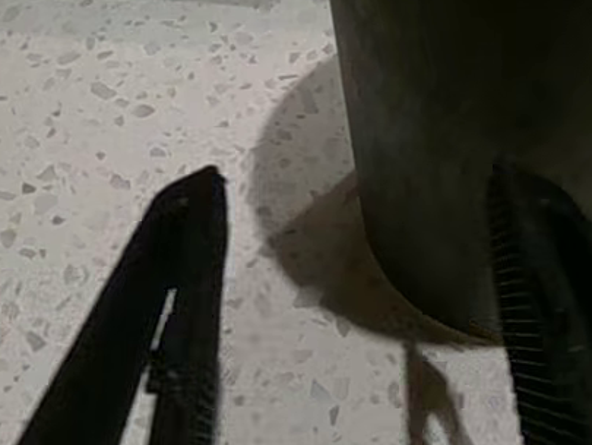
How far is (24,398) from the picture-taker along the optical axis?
0.183m

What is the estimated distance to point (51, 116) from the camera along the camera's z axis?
0.720 feet

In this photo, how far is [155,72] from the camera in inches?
8.83

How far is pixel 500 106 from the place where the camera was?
0.387 feet

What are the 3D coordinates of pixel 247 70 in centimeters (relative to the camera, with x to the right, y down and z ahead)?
(-1.2, -3.5, 22.3)

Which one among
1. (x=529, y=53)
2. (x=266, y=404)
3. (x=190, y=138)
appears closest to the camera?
(x=529, y=53)

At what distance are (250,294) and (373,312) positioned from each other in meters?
0.025

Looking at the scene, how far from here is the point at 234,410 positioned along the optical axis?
0.588 feet

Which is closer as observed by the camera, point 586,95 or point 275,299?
point 586,95

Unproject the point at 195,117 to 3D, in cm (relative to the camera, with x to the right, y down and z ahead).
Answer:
(-2.3, -2.4, 21.7)

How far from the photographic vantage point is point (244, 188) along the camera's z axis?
206 millimetres

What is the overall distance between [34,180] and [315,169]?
62mm

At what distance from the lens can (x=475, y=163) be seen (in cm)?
13.2

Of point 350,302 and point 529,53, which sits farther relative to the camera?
point 350,302

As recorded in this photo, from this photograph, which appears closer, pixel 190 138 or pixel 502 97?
pixel 502 97

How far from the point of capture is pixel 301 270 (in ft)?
0.637

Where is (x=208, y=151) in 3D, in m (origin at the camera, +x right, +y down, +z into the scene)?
(-0.020, -0.016, 0.211)

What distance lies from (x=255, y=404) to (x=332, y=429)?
1.5 centimetres

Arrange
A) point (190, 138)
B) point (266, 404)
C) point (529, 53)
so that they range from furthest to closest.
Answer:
point (190, 138) > point (266, 404) > point (529, 53)

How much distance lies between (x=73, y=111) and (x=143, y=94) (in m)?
0.017

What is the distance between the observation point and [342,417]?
0.177m

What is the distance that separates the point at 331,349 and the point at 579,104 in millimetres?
86
